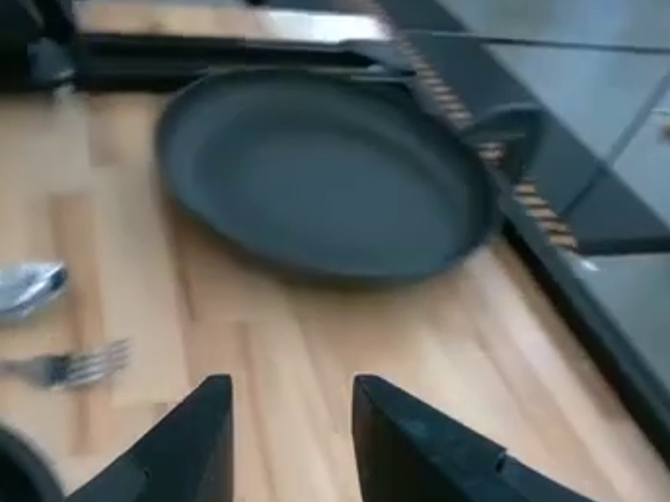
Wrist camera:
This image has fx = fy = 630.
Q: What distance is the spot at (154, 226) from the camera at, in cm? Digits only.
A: 41
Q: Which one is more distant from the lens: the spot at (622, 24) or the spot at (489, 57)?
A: spot at (622, 24)
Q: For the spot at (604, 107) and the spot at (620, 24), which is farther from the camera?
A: spot at (620, 24)
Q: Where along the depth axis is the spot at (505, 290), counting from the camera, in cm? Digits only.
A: 45
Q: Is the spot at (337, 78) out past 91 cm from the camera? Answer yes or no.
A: No.
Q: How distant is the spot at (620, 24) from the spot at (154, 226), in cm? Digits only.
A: 388
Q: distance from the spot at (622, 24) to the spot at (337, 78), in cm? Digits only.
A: 368
